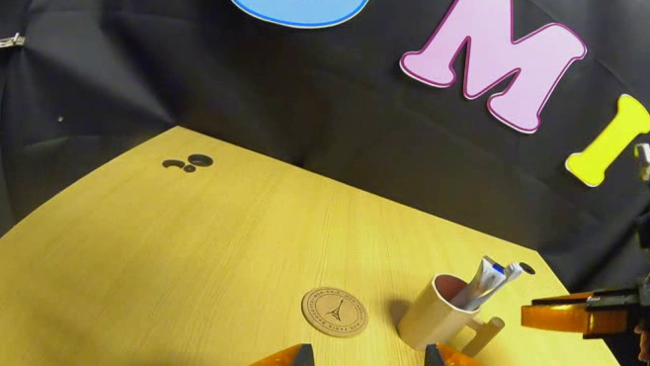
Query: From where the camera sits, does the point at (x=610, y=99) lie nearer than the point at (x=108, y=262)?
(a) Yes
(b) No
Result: b
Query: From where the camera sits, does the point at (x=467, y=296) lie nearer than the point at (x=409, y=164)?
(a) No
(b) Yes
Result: b
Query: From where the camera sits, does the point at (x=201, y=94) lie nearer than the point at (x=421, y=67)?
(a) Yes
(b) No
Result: b
